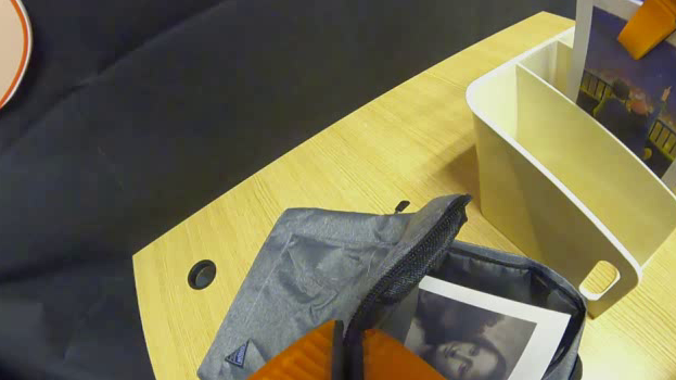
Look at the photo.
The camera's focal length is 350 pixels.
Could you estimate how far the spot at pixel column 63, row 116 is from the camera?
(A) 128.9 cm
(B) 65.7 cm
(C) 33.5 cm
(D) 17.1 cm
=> (C)
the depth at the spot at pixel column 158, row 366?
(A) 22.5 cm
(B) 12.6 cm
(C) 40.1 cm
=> (C)
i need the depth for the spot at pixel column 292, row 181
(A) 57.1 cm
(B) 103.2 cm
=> (A)
